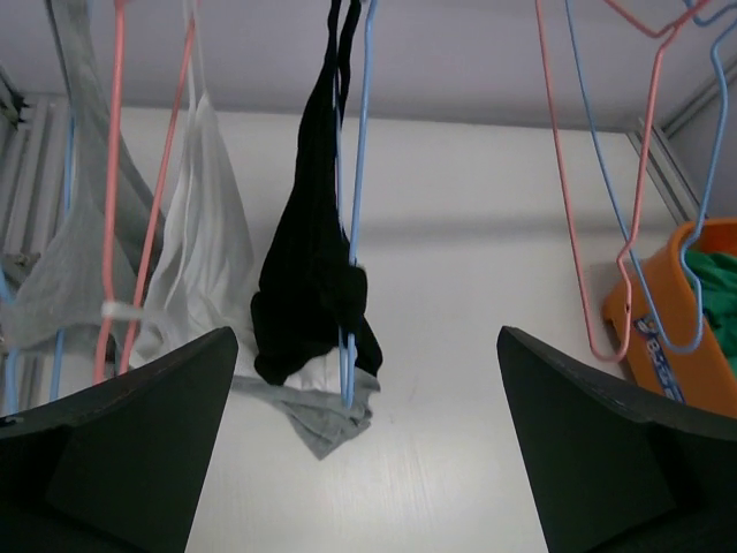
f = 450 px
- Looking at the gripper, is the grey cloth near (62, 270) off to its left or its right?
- left
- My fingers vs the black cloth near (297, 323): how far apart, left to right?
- left: 0.069 m
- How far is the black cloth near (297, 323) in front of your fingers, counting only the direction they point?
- 0.165 m
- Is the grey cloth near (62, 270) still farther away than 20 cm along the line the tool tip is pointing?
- no
